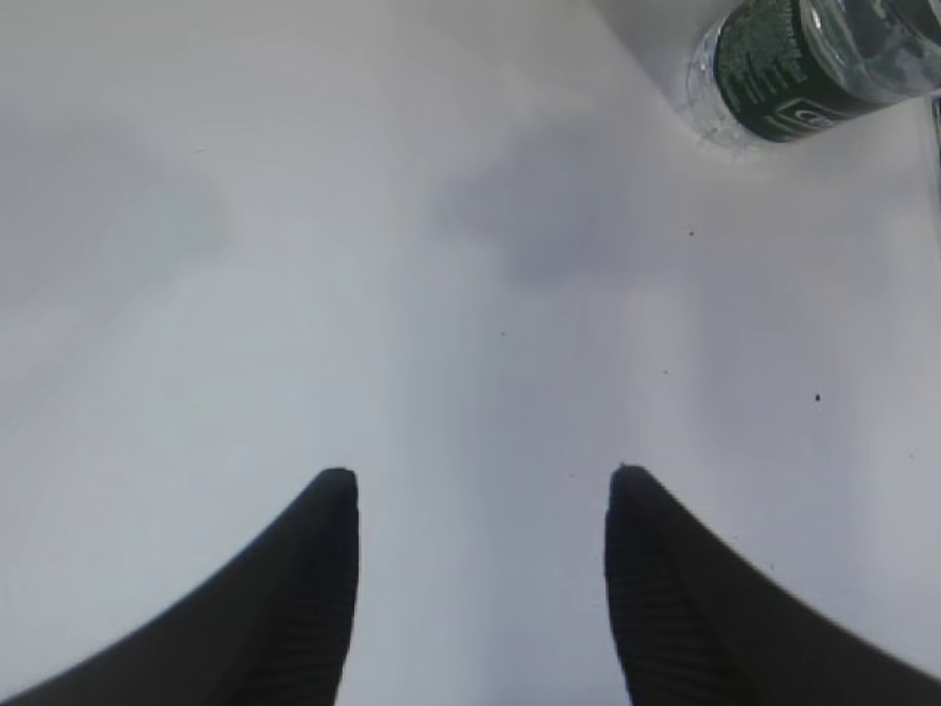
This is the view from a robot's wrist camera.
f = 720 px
**Question:** How far ahead along the tool axis is the bottle from the TCP in meters? No need to be exact.
**Answer:** Roughly 0.16 m.

**Question:** Tell me the sideways offset of the bottle relative to the end effector. (Unit: meters) No need to be exact.
**Answer:** Right by 0.10 m.

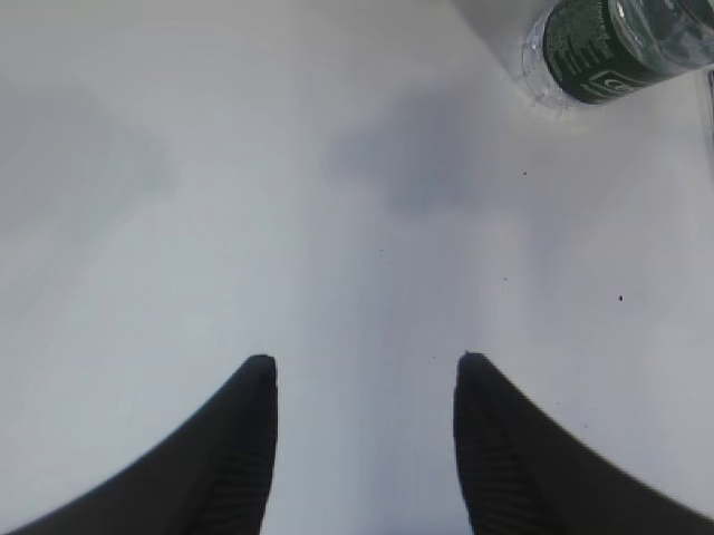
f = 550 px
**Question:** How far ahead along the tool axis is the bottle from the TCP in meters? No need to be exact.
**Answer:** Roughly 0.16 m.

**Question:** Tell me the sideways offset of the bottle relative to the end effector. (Unit: meters) No need to be exact.
**Answer:** Right by 0.10 m.

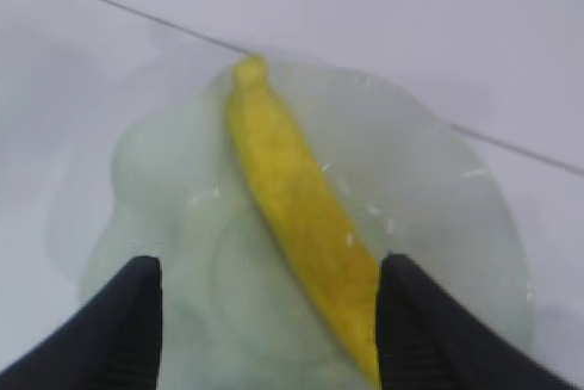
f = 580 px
**Question:** How far ahead along the tool axis is the banana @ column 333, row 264 from the TCP in meters? No need to be exact.
**Answer:** Roughly 0.15 m.

**Question:** Tell me the sideways offset of the banana relative to the end effector. (Unit: meters) No need to be exact.
**Answer:** Right by 0.03 m.

